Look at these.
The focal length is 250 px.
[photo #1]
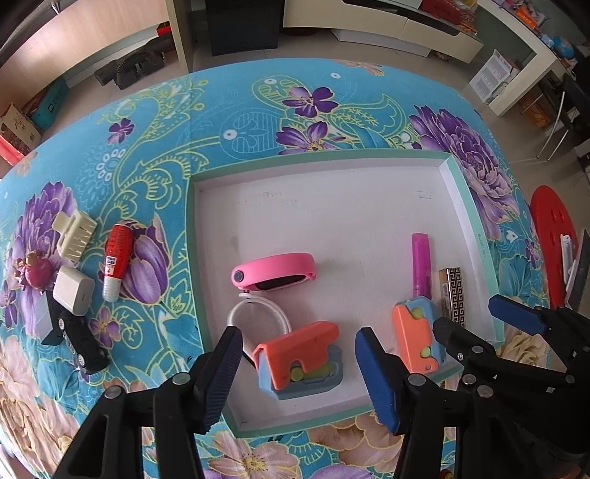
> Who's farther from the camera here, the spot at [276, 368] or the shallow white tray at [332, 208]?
shallow white tray at [332, 208]
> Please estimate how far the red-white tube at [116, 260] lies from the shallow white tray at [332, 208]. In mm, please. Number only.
214
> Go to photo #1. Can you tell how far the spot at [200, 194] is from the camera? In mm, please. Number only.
224
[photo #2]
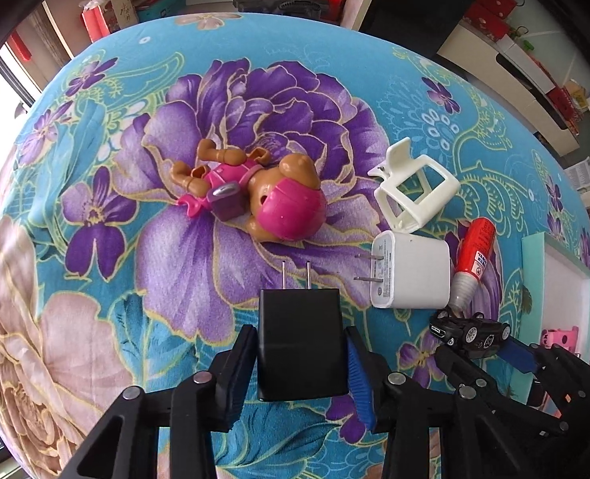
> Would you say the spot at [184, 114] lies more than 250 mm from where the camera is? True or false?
False.
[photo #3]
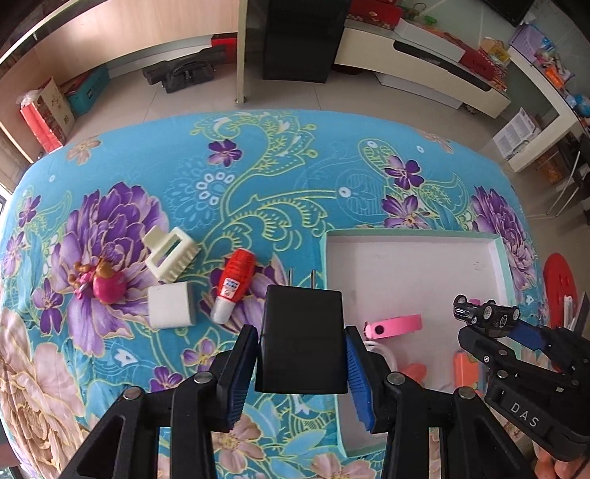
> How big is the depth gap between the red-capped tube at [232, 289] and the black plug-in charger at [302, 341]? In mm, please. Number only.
116
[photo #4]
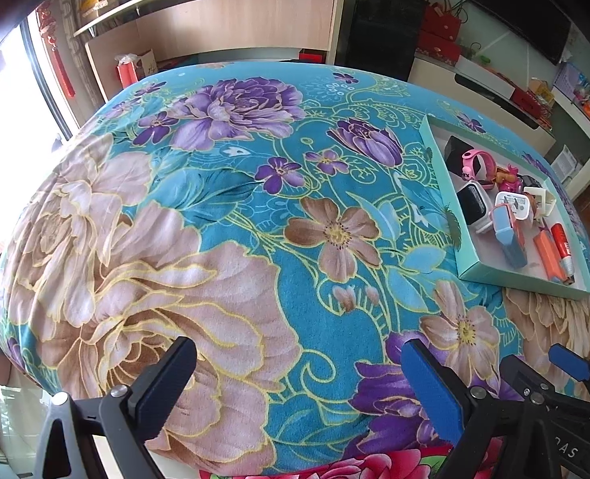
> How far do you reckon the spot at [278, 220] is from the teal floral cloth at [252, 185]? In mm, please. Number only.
47
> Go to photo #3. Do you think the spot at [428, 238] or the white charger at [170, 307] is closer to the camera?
white charger at [170, 307]
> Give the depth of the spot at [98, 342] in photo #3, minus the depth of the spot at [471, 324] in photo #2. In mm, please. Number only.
78
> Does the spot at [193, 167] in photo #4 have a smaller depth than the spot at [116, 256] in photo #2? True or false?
False.
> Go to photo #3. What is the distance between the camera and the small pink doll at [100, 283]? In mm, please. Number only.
185
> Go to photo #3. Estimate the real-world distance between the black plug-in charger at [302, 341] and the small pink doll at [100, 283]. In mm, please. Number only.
212
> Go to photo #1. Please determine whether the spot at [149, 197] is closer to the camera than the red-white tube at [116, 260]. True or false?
False.
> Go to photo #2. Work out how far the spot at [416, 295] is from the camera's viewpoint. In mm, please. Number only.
114
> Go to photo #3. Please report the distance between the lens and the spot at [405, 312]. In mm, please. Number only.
246
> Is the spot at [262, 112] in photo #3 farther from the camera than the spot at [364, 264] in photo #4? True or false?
True.
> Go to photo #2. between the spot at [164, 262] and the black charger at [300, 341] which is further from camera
spot at [164, 262]
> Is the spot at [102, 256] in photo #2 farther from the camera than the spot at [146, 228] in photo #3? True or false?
False.
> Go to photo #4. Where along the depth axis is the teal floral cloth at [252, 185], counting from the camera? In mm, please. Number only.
213
